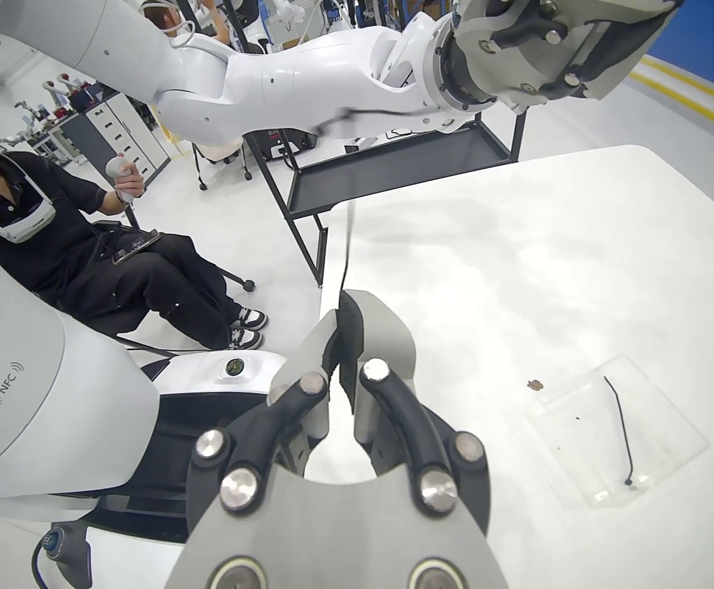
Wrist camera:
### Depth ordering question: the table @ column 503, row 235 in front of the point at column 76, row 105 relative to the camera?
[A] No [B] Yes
[B]

